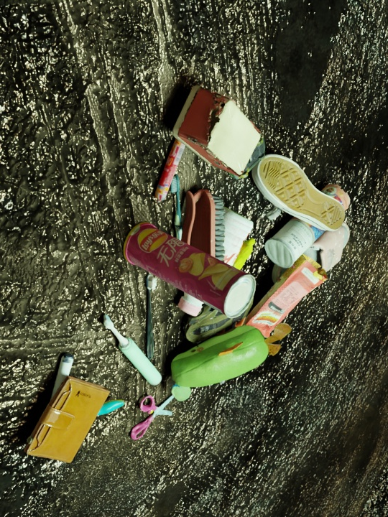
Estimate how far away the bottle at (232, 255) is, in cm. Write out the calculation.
Opposite edges: (243, 216), (194, 316)
Physical size ≈ 19.8 cm
Size in pixels = √((243 - 194)² + (316 - 216)²) = 111 px
Focal length ≈ 660 px
Distance from the camera = focal length × physical size / size in pixels = 660 × 19.8 / 111 = 117.7 cm
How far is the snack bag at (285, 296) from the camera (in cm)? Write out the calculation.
Opposite edges: (252, 326), (317, 262)
Physical size ≈ 19.3 cm
Size in pixels = √((317 - 252)² + (326 - 262)²) = 91 px
Distance from the camera = focal length × physical size / size in pixels = 660 × 19.3 / 91 = 140.0 cm
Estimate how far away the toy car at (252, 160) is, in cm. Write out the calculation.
Opposite edges: (264, 136), (236, 179)
Physical size ≈ 8.8 cm
Size in pixels = √((264 - 236)² + (179 - 136)²) = 51 px
Distance from the camera = focal length × physical size / size in pixels = 660 × 8.8 / 51 = 113.9 cm
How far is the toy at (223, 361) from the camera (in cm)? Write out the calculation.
Opposite edges: (172, 380), (290, 328)
Physical size ≈ 24.7 cm
Size in pixels = √((290 - 172)² + (380 - 328)²) = 129 px
Distance from the camera = focal length × physical size / size in pixels = 660 × 24.7 / 129 = 126.4 cm
